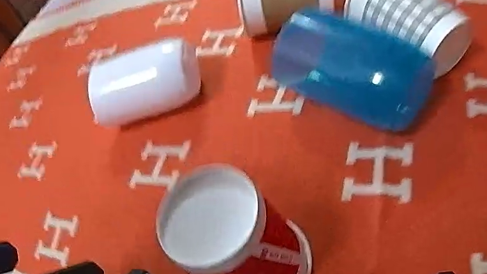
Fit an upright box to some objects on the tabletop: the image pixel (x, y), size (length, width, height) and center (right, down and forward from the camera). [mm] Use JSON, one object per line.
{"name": "blue plastic cup", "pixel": [377, 78], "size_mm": [106, 56, 62], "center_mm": [77, -41, 270]}

